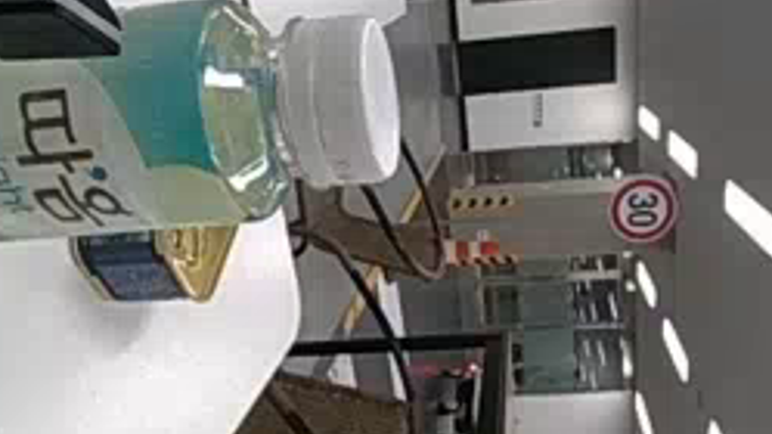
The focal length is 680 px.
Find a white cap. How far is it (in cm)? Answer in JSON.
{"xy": [339, 106], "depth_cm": 17.3}
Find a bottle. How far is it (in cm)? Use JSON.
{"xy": [159, 137], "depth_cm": 16.0}
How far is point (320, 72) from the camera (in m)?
0.173
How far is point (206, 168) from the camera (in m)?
0.164
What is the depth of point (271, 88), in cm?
17.4
